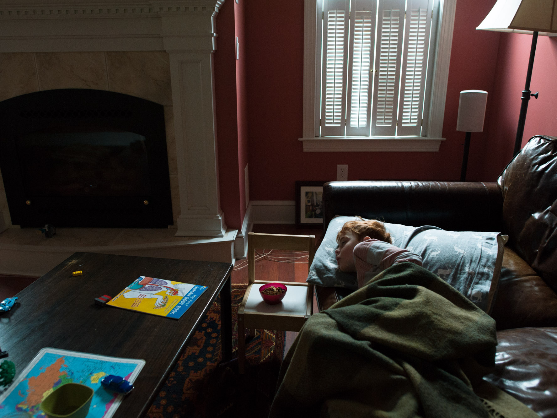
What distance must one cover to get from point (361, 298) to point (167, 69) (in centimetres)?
188

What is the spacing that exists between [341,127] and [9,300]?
7.92 ft

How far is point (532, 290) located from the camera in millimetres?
1313

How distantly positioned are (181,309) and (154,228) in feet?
4.89

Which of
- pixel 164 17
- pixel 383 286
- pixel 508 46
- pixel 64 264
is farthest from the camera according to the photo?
pixel 508 46

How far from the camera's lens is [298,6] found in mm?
2848

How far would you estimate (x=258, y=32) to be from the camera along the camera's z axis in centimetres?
291

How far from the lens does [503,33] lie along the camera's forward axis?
2.78m

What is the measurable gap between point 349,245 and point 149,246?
145 cm

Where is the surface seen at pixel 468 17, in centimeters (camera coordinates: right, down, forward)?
(135, -136, 279)

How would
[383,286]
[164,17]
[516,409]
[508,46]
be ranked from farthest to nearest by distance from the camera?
[508,46]
[164,17]
[383,286]
[516,409]

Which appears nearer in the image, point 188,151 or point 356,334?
point 356,334

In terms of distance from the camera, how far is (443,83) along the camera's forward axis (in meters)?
2.92

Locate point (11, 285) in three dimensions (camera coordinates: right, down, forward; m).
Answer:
(-1.59, 0.45, 2.44)

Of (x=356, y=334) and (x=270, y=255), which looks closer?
(x=356, y=334)

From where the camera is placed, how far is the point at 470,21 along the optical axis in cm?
280

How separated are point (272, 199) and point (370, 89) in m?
1.15

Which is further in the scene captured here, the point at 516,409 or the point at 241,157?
the point at 241,157

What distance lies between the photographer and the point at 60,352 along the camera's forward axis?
110 centimetres

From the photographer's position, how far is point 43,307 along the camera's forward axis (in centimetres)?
132

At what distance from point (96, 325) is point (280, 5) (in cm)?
249

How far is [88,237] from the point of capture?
2.59m

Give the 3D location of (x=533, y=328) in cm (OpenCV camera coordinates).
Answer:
(76, 35, 116)
